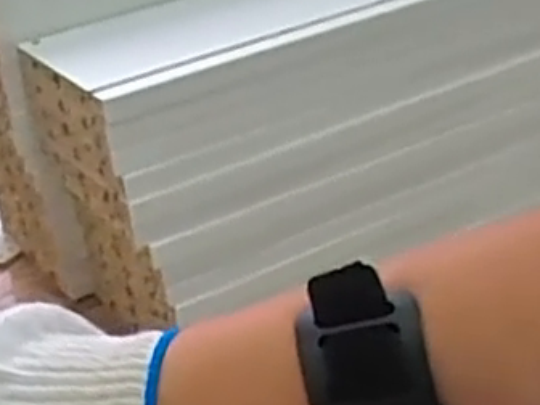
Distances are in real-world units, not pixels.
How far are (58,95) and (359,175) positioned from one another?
0.156 meters

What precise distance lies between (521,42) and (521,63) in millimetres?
11

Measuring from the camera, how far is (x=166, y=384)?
0.312 m

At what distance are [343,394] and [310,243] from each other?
0.228 meters

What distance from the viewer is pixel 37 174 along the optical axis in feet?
1.865

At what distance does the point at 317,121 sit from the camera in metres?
0.510

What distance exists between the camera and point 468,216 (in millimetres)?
583

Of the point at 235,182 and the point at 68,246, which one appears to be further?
the point at 68,246

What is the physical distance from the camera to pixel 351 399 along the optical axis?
0.980 ft

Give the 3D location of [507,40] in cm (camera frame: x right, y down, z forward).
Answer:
(12.5, -8.6, 56.2)

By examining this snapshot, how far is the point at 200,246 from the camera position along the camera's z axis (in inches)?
19.44

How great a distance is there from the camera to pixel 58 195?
0.570 metres

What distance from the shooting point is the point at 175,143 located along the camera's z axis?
18.69 inches

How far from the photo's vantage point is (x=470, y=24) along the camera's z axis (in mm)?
545

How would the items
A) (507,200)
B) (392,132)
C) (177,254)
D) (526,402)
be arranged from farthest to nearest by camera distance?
(507,200) > (392,132) > (177,254) > (526,402)

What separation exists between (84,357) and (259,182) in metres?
0.197

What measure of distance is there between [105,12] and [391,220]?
190mm

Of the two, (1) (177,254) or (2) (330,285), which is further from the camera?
(1) (177,254)

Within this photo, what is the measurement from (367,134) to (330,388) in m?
0.247

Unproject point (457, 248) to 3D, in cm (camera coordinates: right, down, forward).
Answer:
(5.5, 1.3, 31.4)

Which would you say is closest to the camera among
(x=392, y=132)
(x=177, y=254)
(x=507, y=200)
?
(x=177, y=254)

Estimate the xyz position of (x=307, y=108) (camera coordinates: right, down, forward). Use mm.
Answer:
(18, -46, 506)

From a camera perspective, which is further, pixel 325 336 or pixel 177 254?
pixel 177 254
